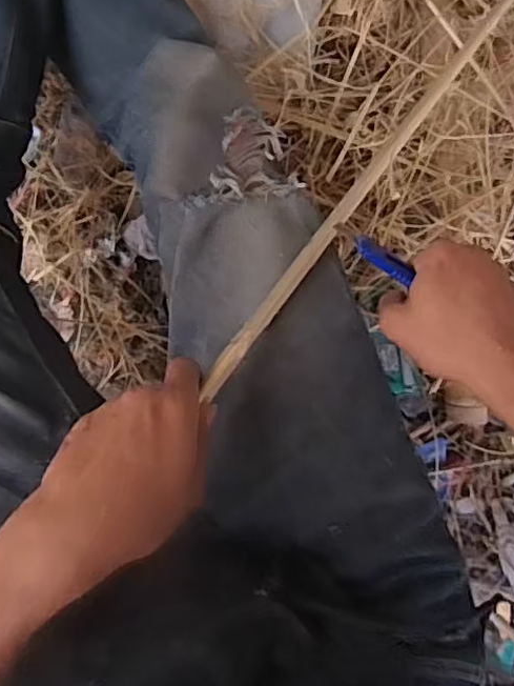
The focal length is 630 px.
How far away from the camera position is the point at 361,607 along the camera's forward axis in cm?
44.6

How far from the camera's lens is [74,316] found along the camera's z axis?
726 millimetres

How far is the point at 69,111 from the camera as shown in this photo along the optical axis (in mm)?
678

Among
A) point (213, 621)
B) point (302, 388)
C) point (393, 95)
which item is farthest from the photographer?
point (393, 95)

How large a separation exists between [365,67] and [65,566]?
59.7 centimetres

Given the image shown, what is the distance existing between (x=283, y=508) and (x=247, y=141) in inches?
10.78

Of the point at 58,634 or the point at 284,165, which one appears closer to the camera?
the point at 58,634

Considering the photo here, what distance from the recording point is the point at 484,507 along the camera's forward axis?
76.8 cm

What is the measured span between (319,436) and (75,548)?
20.3cm

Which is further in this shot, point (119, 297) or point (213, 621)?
point (119, 297)

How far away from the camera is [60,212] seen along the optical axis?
2.247 feet

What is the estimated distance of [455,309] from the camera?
1.338ft

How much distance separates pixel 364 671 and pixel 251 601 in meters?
0.086

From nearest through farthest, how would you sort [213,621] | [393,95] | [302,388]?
1. [213,621]
2. [302,388]
3. [393,95]

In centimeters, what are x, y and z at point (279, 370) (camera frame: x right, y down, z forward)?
(1.6, 1.5, 47.7)

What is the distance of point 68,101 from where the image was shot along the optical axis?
0.677 meters

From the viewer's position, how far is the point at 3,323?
1.547 feet

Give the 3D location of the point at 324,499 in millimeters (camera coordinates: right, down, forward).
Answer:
(47, 103, 466)

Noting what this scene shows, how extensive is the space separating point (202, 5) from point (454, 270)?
425 millimetres

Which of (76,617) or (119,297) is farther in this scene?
(119,297)

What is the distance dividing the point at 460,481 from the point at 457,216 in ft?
1.005

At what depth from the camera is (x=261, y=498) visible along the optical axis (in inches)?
18.42

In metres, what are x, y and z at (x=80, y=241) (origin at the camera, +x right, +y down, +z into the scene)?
(-0.198, -0.119, 0.687)
